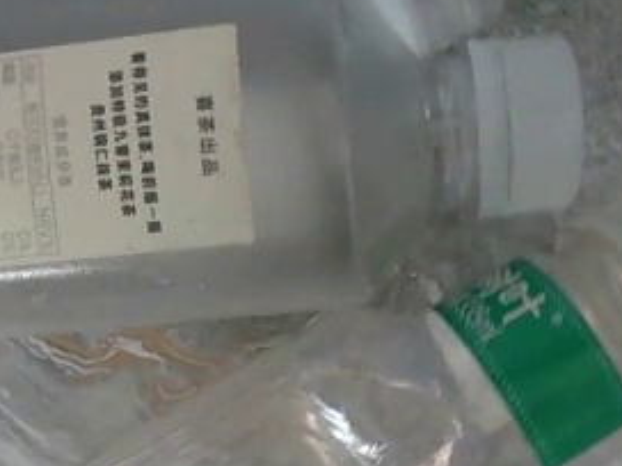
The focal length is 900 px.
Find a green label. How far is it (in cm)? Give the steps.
Pixel: (529, 336)
Edge pixels: (488, 279), (596, 441)
Apparent span = sqrt((596 - 488)^2 + (441 - 279)^2) = 195 px
Real span: about 3.3 cm
Distance = focal length * real span / apparent span = 900 * 3.3 / 195 = 15.2 cm
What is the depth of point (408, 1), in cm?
14.4
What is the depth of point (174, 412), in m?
0.20
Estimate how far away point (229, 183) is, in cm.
13.4
